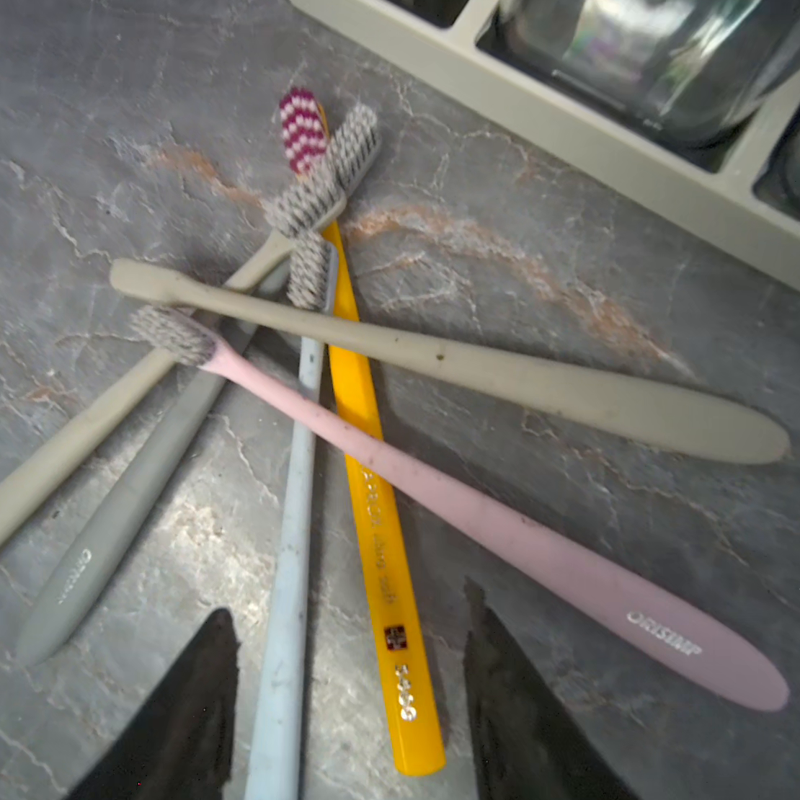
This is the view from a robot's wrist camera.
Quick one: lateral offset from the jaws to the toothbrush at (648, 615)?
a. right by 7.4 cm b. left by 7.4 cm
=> a
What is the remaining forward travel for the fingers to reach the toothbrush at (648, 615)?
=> 2.0 cm.
